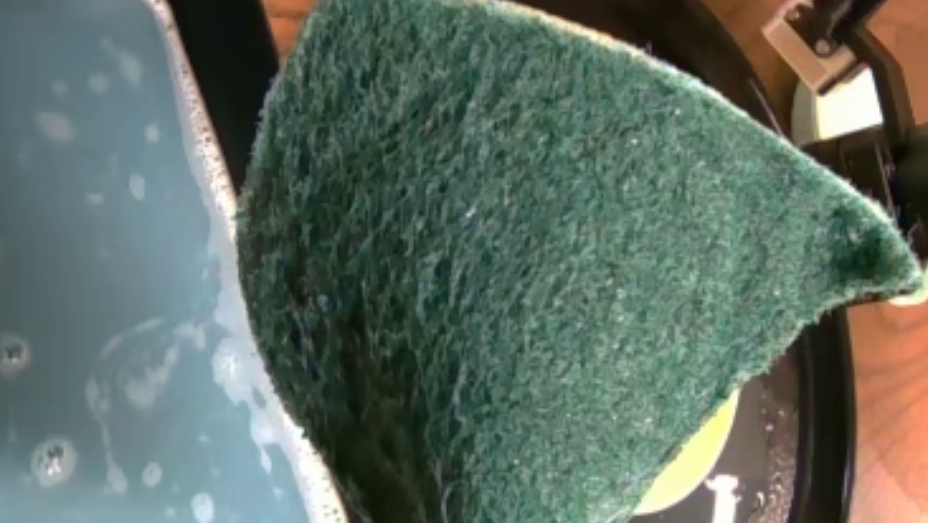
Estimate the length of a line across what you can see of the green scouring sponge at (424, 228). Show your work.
Real size ≈ 5.9 cm
Endpoints: (274, 89), (670, 457)
Size in the image = √((670 − 274)² + (457 − 89)²) = 541 px
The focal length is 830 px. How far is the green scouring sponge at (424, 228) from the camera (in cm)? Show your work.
Depth = focal length × real size ÷ size in the image = 830 × 5.9 ÷ 541 = 9.1 cm
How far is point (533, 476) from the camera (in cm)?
8.6
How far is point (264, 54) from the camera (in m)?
0.218
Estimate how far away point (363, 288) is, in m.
0.089
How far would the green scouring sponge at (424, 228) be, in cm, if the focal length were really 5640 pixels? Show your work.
Depth = focal length × real size ÷ size in the image = 5640 × 5.9 ÷ 541 = 61.5 cm
